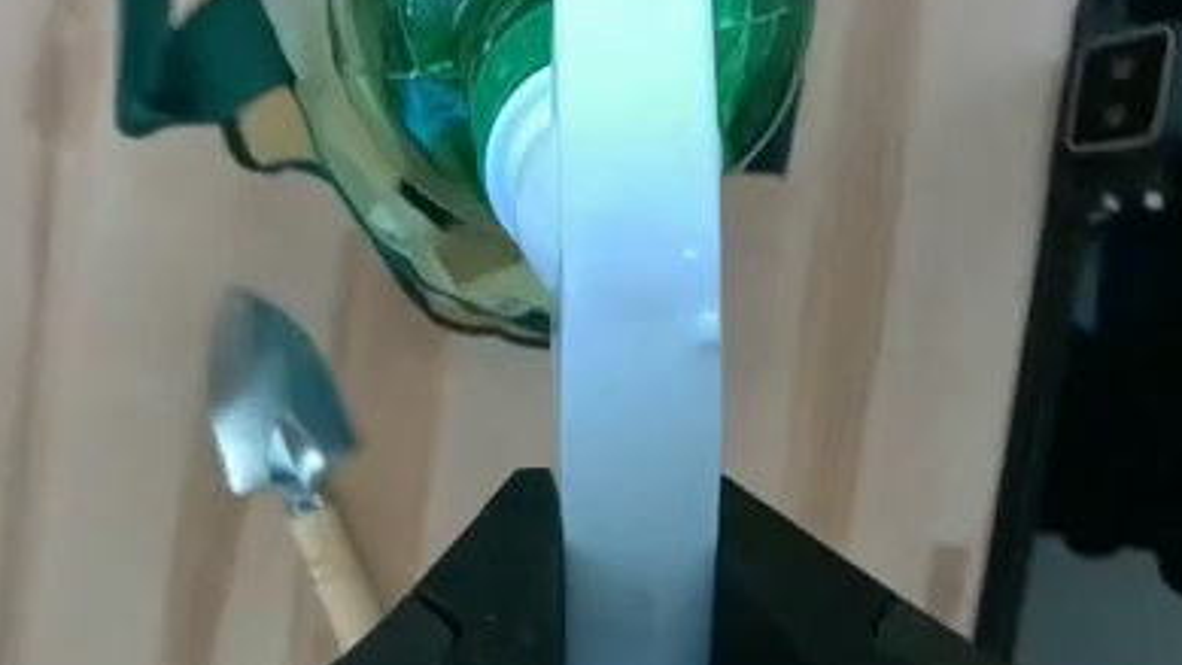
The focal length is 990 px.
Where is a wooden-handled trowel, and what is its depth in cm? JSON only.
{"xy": [290, 450], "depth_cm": 35.1}
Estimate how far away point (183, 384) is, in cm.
34.8
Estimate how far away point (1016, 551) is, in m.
0.406
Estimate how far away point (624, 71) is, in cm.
9.6
